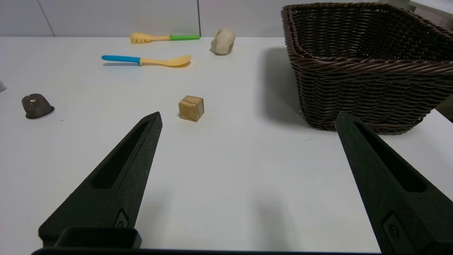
Input: Give me the width of the wooden cube at pixel (x=191, y=103), please. I need it in centimetres.
Output: 3.6
Input: Tell me how far into the scene the basket at pixel (x=370, y=53) sits, measured from the camera. I need it in centimetres.
Output: 45.5
